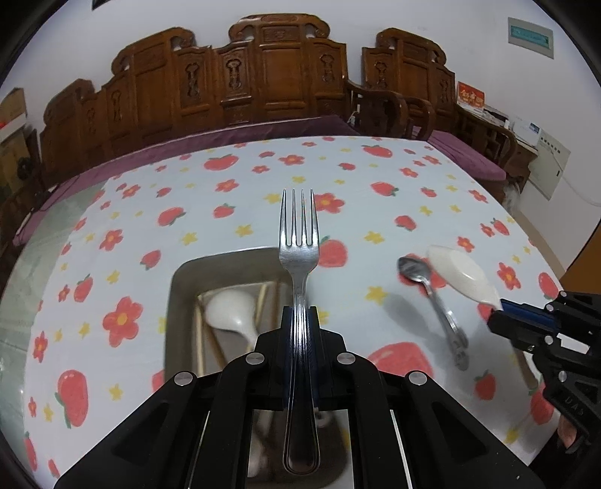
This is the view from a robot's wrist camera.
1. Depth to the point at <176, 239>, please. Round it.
Maybe 0.31 meters.
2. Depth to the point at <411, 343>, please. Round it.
Maybe 0.21 meters.
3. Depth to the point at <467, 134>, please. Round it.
Maybe 1.02 meters.
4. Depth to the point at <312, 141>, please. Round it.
Maybe 0.54 meters.
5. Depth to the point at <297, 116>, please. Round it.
Maybe 1.04 meters.
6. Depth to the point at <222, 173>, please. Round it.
Maybe 0.43 meters.
